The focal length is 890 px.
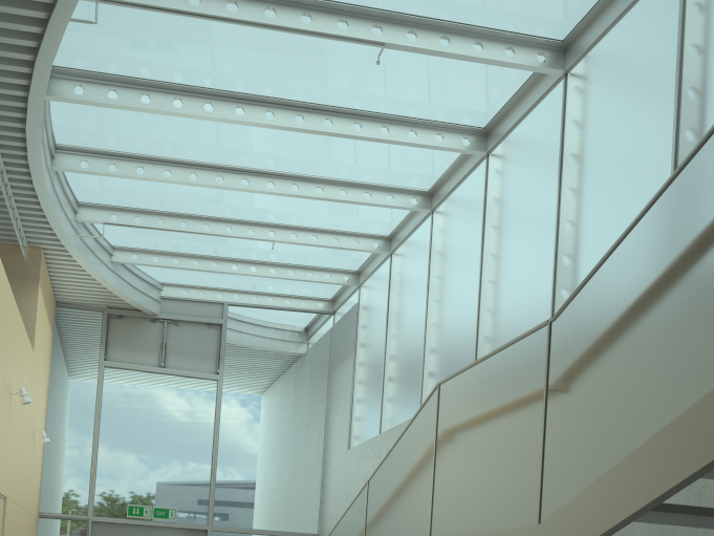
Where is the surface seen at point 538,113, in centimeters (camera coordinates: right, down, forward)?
(170, -136, 920)

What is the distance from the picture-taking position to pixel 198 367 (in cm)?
1569

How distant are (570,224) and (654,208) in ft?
14.2

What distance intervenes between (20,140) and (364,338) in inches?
246

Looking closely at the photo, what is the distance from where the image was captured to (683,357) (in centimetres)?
334

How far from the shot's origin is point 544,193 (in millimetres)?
8702

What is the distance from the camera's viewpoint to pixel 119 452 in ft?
48.6

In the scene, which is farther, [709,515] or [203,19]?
[203,19]

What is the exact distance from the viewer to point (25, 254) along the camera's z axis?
41.0ft

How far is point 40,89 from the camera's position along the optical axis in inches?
331

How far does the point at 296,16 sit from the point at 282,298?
28.3ft

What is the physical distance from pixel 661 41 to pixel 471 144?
324 centimetres

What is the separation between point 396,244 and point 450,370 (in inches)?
129

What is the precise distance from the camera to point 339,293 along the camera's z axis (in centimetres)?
1616

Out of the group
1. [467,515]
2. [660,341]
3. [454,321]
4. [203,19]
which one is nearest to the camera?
[660,341]

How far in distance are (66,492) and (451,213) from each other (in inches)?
312

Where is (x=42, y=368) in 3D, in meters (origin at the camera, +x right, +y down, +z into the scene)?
(-4.68, 1.46, 13.46)

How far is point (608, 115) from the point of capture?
7799 mm

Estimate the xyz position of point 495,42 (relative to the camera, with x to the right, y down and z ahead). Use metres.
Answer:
(1.20, -1.84, 8.65)

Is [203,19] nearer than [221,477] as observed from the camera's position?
Yes

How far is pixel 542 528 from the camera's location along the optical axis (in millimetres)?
4046

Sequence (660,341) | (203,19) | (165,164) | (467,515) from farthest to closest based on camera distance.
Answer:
(165,164)
(203,19)
(467,515)
(660,341)
